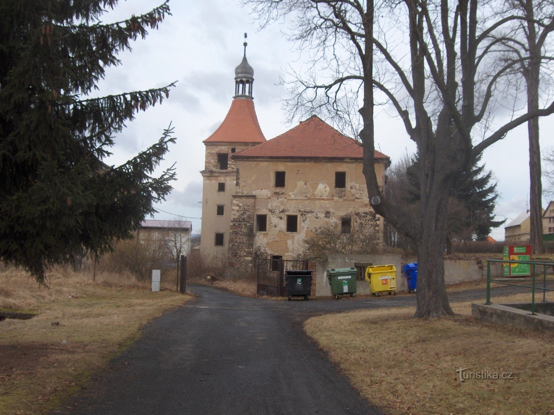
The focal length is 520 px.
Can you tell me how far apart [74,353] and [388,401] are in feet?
16.8

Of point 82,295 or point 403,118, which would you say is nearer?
point 403,118

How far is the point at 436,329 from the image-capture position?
947 cm

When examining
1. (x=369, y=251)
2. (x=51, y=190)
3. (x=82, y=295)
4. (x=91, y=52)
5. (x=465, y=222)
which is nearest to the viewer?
(x=51, y=190)

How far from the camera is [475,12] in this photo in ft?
34.4

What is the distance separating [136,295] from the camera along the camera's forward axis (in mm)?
21006

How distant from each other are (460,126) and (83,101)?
6.99 meters

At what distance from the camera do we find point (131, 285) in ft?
78.7

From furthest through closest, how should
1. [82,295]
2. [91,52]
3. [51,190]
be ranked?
1. [82,295]
2. [91,52]
3. [51,190]

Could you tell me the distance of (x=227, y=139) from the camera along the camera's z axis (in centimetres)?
5093

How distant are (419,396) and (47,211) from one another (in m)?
4.94

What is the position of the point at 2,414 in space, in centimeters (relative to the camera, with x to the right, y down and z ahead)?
(-268, 202, 508)

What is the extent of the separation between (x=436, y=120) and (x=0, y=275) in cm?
1620

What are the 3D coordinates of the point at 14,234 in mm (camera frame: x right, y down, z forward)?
(-3488, 354, 6924)

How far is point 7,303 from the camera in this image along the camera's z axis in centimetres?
1549

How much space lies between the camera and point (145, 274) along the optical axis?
2785 centimetres

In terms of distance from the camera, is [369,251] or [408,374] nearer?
[408,374]

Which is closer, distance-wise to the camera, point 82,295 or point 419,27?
point 419,27

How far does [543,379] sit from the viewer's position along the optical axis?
589 centimetres

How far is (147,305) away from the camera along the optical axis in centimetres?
1683

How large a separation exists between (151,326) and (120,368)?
4565 millimetres

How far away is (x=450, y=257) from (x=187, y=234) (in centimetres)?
3140

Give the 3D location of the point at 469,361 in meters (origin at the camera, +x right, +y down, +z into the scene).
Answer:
(2.65, 2.12, 7.14)
